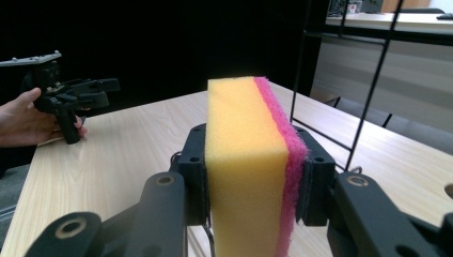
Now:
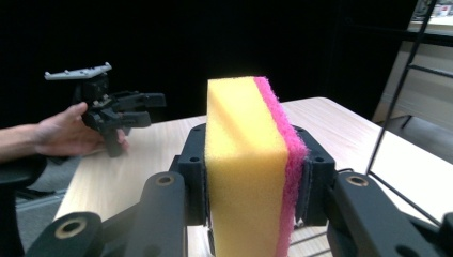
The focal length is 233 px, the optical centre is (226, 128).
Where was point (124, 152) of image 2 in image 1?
[82, 137]
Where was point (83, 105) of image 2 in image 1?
[37, 90]
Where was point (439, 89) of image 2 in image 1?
[356, 73]
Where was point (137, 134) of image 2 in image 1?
[92, 122]
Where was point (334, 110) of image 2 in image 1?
[272, 88]
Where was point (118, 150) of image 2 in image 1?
[75, 136]
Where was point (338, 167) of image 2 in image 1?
hidden
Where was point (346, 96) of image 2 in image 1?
[285, 83]
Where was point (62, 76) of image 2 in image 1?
[10, 63]
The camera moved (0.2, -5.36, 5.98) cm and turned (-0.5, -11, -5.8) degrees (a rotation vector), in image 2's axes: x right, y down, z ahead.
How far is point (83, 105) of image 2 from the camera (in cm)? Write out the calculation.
Same point in image 1: (37, 90)
Lens distortion: small
Without the rotation = (37, 90) rotated by (0.5, 11, 5.8) degrees = (106, 78)
Disparity in y = 78 − 105 = -27 px
Pixels from centre = 78 − 128 = -50 px
Depth = (focal length × move down − pixels from centre × move ahead) ÷ disparity = (233 × (-5.36) − (-50) × 5.98) ÷ (-27) = (-1248.88 − (-299)) ÷ (-27) = -949.88 ÷ (-27) = 35.2 cm
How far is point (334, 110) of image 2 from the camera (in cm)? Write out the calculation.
Same point in image 1: (272, 88)
Lens distortion: small
Without the rotation = (272, 88) rotated by (0.5, 11, 5.8) degrees = (325, 91)
Disparity in y = 91 − 110 = -19 px
Pixels from centre = 91 − 128 = -37 px
Depth = (focal length × move down − pixels from centre × move ahead) ÷ disparity = (233 × (-5.36) − (-37) × 5.98) ÷ (-19) = (-1248.88 − (-221.26)) ÷ (-19) = -1027.62 ÷ (-19) = 54.1 cm
